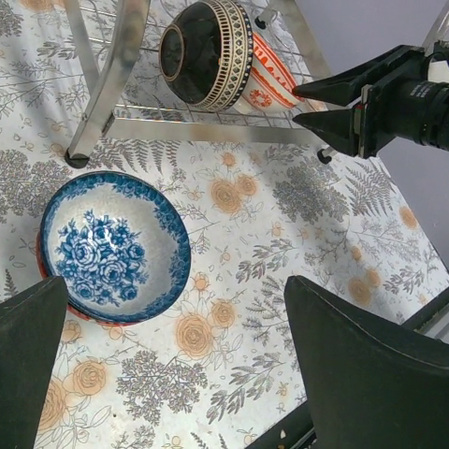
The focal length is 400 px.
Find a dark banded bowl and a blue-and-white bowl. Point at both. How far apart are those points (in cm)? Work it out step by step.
Dark banded bowl: at (207, 51), depth ≈ 37.6 cm
Blue-and-white bowl: at (115, 246), depth ≈ 34.7 cm
Difference in the image plane ≈ 19.8 cm
Depth difference = 37.6 - 34.7 = 2.9 cm
Distance = √(difference in the image plane² + depth difference²) = √(19.8² + 2.9²) = 20.0 cm
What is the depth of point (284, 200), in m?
0.522
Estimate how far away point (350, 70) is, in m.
0.429
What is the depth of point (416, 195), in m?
0.721
